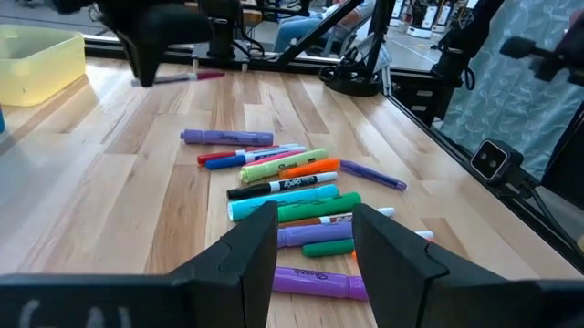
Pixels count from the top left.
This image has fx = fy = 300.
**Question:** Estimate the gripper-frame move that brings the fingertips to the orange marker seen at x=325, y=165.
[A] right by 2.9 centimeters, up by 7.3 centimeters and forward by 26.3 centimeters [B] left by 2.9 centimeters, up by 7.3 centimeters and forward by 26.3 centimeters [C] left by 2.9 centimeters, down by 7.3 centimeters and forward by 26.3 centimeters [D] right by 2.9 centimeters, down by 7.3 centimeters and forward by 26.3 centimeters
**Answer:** D

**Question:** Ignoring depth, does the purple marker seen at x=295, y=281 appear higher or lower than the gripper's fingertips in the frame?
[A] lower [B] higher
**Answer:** A

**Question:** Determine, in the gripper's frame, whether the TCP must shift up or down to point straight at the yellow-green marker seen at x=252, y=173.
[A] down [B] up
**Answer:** A

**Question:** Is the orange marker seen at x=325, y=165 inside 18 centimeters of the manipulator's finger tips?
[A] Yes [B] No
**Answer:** B

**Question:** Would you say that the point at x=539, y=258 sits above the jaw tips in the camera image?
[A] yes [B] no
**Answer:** B

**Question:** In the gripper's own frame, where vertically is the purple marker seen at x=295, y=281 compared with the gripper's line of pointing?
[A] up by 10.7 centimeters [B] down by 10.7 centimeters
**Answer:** B

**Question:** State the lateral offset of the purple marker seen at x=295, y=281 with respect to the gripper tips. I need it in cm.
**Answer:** left by 0.9 centimeters

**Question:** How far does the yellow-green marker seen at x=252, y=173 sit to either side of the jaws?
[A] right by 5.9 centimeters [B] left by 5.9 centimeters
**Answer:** B

